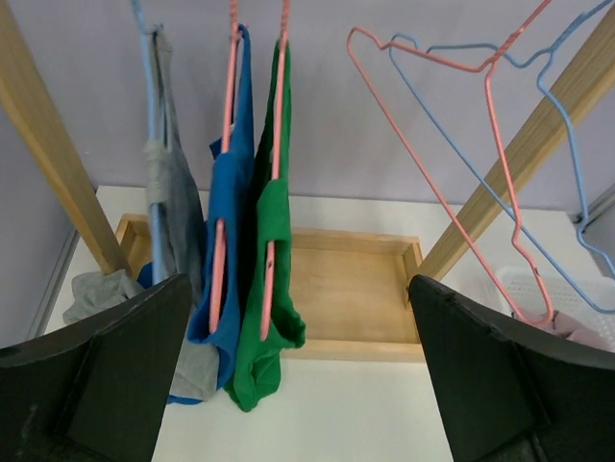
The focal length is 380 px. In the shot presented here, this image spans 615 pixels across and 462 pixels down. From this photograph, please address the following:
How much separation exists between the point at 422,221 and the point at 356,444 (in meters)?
0.48

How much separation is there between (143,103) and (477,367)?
67.3 cm

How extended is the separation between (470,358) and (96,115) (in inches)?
28.40

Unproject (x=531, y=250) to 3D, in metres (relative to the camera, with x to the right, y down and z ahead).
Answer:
(0.505, 0.037, 0.841)

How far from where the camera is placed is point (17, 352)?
0.07 metres

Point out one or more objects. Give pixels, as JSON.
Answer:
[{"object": "pink hangers", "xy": [279, 96]}, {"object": "blue hanger", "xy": [152, 87]}]

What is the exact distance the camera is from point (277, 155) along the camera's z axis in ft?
0.91

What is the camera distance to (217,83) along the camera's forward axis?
0.60m

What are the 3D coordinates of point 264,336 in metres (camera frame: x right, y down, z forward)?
(-0.031, 0.071, 0.261)

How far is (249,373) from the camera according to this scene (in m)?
0.51

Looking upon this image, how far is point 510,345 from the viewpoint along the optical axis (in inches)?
3.15

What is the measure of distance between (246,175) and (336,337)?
0.40m

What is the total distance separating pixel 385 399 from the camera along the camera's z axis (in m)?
0.61

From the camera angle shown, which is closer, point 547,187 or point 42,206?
point 42,206

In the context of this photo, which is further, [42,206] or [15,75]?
[42,206]

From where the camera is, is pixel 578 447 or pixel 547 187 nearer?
pixel 578 447

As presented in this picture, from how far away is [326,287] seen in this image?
2.315 ft

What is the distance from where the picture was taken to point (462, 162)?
0.78 metres
